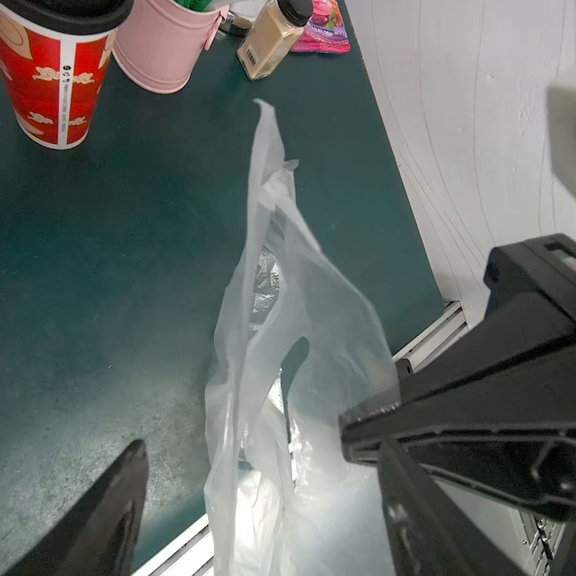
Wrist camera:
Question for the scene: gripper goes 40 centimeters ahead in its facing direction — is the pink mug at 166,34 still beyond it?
No.
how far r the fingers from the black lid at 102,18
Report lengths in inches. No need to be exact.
The gap is 9 inches.
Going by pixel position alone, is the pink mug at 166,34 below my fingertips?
No.
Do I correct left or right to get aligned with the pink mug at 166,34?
I'd say left.
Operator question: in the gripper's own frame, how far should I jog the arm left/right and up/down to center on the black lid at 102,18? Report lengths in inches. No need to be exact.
It's 4 inches to the left and 5 inches up in the gripper's frame.
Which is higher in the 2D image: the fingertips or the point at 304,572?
In the 2D image, the fingertips appear higher than the point at 304,572.
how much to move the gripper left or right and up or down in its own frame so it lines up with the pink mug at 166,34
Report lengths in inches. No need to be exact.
In the gripper frame, pointing the fingers straight at the pink mug at 166,34 calls for a shift of 3 inches to the left and 6 inches up.
